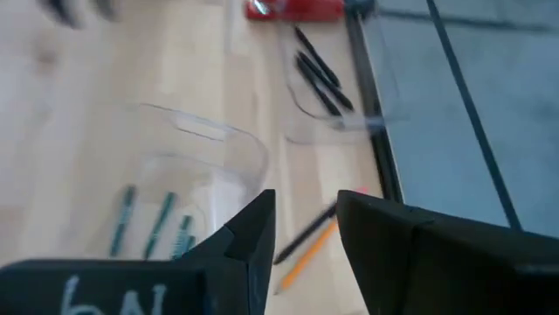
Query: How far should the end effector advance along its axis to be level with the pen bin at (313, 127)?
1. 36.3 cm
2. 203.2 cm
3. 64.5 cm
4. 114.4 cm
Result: 1. 36.3 cm
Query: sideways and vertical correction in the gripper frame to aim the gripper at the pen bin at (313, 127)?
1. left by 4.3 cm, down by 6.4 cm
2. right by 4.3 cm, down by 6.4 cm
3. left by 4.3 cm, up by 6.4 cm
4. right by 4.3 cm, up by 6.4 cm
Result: 2. right by 4.3 cm, down by 6.4 cm
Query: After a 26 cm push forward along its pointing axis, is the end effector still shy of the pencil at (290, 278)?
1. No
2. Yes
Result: 1. No
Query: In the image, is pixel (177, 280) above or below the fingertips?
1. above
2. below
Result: 2. below
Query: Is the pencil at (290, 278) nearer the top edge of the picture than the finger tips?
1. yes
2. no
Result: 2. no
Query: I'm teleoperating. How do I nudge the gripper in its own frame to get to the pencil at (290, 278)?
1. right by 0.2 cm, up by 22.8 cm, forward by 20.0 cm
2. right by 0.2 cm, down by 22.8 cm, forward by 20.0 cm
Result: 2. right by 0.2 cm, down by 22.8 cm, forward by 20.0 cm
